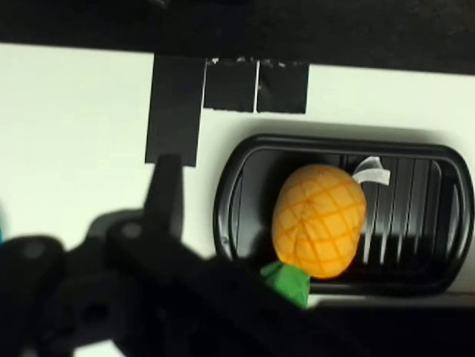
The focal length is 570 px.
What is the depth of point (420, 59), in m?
1.38
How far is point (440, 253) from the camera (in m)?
0.57
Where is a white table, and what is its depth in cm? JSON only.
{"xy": [52, 124], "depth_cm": 53.8}
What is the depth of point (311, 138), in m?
0.53
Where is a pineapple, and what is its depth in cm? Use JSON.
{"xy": [318, 221], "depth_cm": 48.1}
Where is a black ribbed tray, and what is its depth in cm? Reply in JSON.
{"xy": [460, 209], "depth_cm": 55.5}
